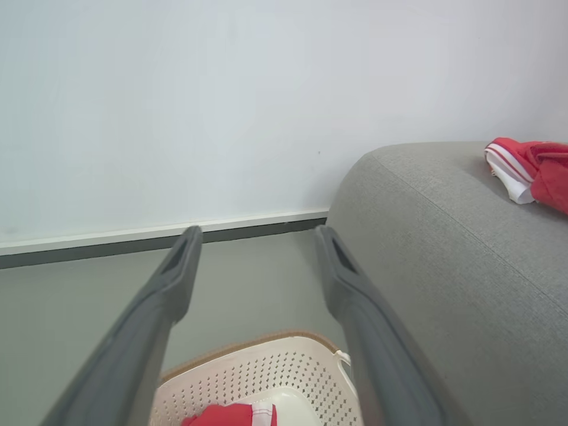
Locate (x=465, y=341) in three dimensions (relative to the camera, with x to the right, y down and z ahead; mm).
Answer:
(252, 179, 400)

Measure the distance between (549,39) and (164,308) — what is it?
1157 mm

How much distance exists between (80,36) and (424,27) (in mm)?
670

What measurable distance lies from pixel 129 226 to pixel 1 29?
1.321 ft

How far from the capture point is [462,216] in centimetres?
44.1

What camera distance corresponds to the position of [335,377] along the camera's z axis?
42.2cm

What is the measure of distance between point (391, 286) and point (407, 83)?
1.604 ft

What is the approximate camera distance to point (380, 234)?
531mm

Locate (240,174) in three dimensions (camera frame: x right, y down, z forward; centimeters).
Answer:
(-10.1, -9.1, 66.6)

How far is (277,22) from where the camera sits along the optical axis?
1.703 ft

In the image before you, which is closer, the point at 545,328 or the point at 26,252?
the point at 545,328

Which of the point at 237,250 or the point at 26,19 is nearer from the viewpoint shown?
the point at 26,19

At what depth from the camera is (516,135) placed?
3.259 feet

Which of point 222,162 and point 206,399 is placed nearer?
point 206,399

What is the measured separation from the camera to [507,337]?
0.359 metres

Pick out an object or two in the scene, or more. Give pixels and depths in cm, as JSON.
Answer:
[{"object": "grey seat", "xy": [469, 255], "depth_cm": 41.2}, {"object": "cream basket", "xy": [261, 378], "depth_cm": 45.5}]

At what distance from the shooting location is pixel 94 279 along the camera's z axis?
1.913 ft

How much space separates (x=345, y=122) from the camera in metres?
0.701
